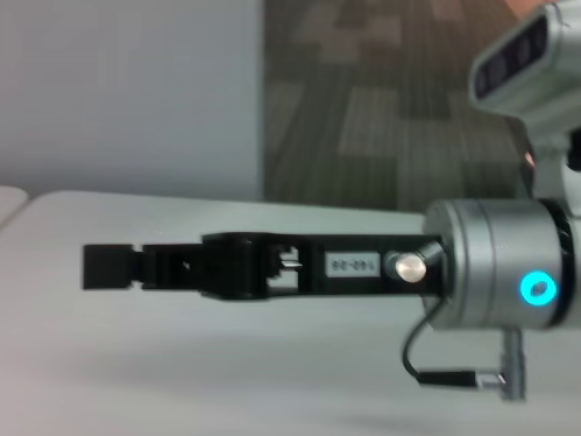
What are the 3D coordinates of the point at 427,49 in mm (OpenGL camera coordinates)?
(702, 862, -3622)

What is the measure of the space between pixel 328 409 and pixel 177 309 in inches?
5.47

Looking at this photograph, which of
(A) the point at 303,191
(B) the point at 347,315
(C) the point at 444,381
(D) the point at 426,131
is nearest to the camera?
(C) the point at 444,381

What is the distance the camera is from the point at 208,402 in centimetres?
40.4

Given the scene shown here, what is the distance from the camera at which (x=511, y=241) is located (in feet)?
0.95

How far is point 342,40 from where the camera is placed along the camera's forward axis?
3798 mm

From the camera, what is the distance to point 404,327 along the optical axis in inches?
18.36

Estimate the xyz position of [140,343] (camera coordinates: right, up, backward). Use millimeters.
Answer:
(-95, -79, -453)

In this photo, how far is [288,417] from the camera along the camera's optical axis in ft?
1.29

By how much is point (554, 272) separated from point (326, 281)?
0.312ft

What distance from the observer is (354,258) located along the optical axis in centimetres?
31.0

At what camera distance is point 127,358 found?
0.44m

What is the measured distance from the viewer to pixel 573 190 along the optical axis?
296 mm

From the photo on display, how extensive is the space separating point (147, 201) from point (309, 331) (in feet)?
0.79

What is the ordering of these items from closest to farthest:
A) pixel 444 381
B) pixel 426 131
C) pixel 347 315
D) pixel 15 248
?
1. pixel 444 381
2. pixel 347 315
3. pixel 15 248
4. pixel 426 131

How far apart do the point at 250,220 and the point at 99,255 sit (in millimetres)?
274

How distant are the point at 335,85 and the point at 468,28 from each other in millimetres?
1325

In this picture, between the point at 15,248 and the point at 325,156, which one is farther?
the point at 325,156

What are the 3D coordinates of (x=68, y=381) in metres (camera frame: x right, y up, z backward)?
(-0.130, -0.096, -0.422)

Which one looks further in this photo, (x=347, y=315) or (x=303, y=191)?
(x=303, y=191)

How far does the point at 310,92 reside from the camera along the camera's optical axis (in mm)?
3034

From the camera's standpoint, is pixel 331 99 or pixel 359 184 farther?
pixel 331 99

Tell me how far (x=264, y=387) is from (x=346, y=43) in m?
3.48
